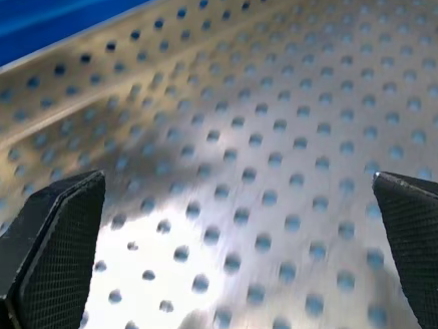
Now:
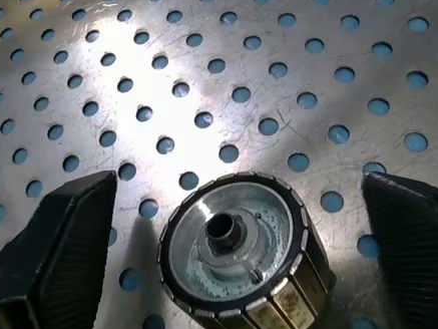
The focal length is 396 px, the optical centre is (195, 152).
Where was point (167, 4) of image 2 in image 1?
hidden
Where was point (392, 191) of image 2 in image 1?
on the gripper
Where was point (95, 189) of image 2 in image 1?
on the gripper
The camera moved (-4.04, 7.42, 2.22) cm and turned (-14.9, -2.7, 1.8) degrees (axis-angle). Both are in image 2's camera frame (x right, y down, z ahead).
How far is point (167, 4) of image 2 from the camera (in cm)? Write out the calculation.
Match in image 1: hidden, so can't triangulate
Depth by eye ≈ 15.6 cm
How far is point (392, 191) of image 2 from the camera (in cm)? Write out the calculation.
Match in image 1: it moves with the camera, so can't triangulate
Depth by eye ≈ 8.5 cm
